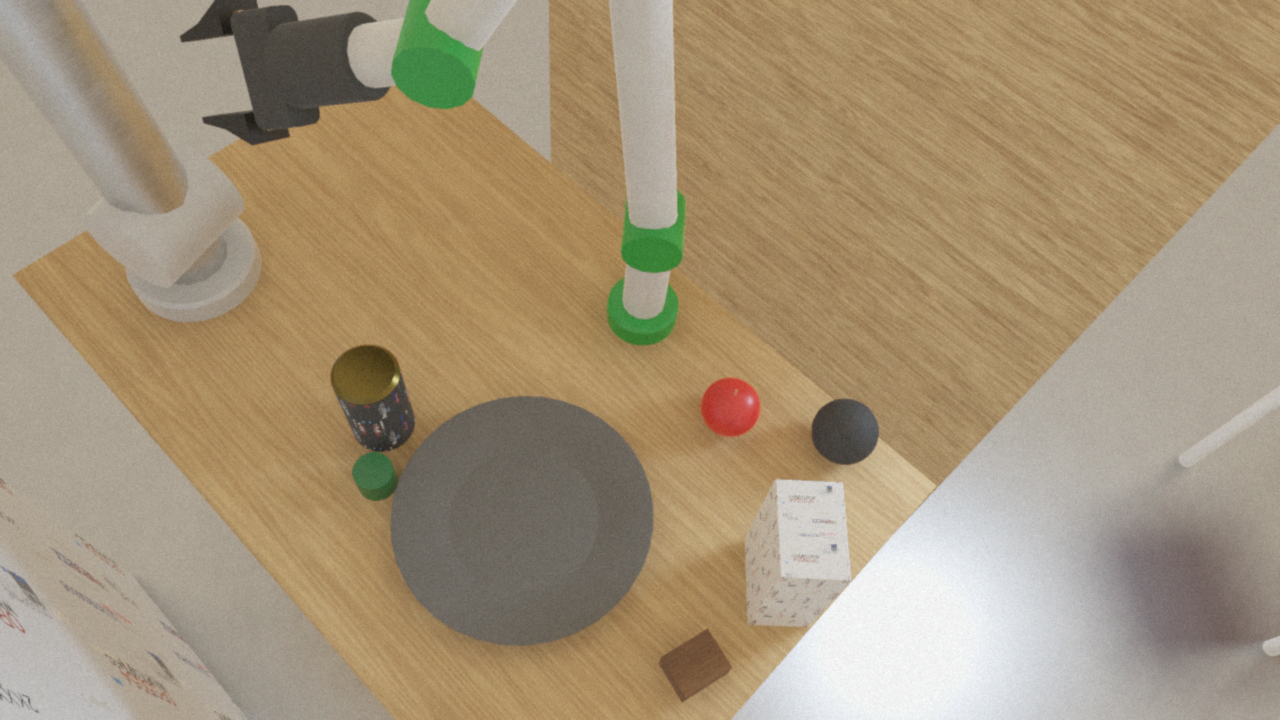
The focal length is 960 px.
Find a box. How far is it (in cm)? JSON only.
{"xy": [796, 553], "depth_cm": 82.9}
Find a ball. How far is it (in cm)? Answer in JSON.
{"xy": [845, 431], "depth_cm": 99.8}
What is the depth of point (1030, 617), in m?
1.791
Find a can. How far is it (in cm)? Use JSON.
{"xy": [373, 397], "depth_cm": 91.9}
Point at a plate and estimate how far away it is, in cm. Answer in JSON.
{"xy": [522, 520], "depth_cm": 99.3}
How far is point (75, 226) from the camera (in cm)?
205.0
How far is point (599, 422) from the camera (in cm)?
103.5
